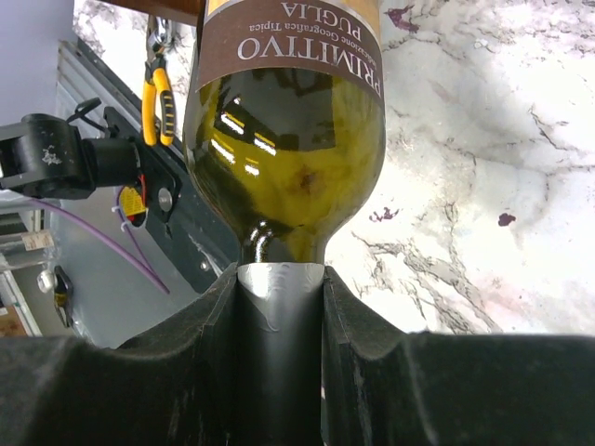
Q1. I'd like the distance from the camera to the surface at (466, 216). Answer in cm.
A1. 23.7 cm

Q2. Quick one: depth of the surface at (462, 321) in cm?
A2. 25.0 cm

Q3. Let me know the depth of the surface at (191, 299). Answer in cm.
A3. 46.9 cm

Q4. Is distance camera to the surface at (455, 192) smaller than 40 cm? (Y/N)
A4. Y

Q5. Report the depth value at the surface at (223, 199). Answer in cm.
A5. 11.6 cm

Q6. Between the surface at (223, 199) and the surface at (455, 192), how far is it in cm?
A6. 17.7 cm

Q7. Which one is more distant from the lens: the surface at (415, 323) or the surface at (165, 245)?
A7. The surface at (165, 245)

